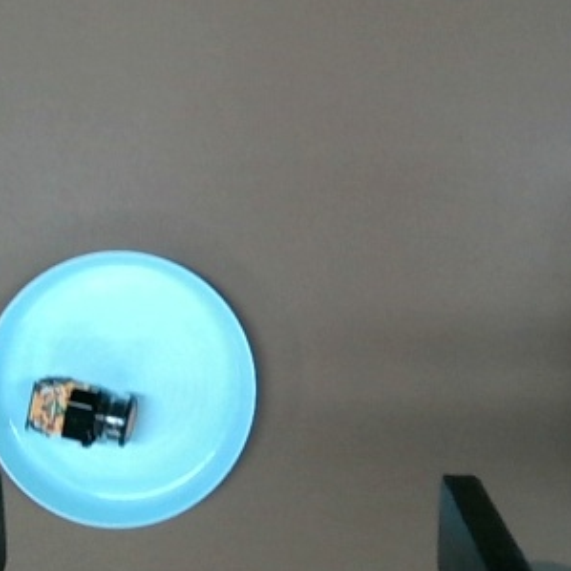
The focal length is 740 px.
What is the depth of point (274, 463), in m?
0.521
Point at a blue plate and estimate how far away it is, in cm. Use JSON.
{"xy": [119, 321], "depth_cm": 51.6}
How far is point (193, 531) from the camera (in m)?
0.518
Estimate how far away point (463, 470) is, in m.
0.523
